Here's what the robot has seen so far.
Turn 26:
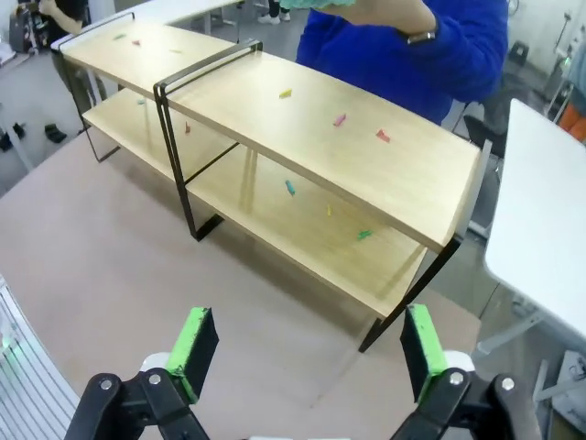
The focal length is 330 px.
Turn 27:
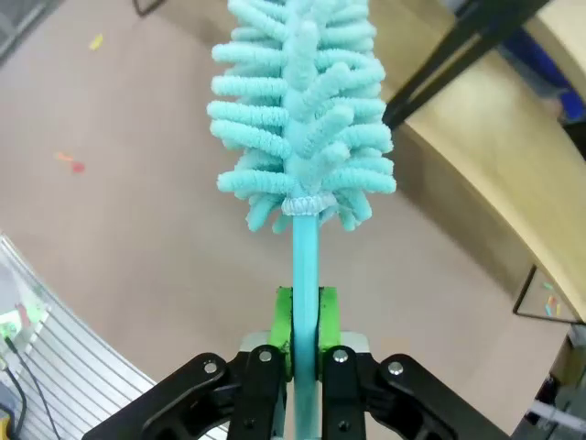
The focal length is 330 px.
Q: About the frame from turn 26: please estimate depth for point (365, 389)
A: Roughly 51.9 cm from the viewpoint.
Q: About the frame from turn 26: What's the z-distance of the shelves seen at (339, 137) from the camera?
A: 37.5 cm or so.
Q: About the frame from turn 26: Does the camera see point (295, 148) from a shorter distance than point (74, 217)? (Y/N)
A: Y
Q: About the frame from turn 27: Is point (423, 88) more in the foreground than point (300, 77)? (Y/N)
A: N
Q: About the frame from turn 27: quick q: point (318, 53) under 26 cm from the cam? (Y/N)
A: Y
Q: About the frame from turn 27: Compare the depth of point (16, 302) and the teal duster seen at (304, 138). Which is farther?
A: Point (16, 302) is further away.
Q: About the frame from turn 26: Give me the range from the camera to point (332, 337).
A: That's 57.4 cm.
